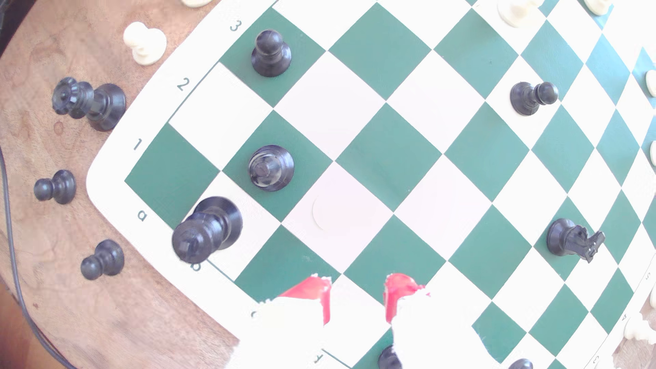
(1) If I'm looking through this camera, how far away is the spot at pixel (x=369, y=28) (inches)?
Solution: 7.4
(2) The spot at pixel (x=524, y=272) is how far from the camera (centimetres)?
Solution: 20.9
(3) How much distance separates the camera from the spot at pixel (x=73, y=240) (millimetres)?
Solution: 182
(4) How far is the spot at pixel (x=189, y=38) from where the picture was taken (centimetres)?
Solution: 17.7
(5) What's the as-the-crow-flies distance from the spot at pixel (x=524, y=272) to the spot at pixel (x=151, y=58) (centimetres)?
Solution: 22.3
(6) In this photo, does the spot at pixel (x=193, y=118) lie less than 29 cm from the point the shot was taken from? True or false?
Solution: True
